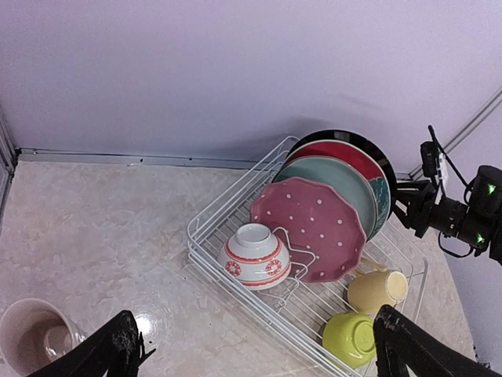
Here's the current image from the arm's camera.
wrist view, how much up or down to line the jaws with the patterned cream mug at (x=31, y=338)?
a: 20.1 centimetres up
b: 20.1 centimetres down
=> b
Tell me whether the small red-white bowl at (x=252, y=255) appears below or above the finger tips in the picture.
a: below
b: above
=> b
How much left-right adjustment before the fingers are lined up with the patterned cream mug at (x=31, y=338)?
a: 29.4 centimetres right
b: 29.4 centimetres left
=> b
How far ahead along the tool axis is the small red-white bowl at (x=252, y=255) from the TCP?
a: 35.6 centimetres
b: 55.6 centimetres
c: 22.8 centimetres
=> c
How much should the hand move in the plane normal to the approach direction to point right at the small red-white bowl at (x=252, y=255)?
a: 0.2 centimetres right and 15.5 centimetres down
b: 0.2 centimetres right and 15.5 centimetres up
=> a
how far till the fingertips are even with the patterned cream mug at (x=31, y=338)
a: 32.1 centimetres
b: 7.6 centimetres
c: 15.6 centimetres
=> b
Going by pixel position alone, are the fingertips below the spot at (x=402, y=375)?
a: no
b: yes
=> a
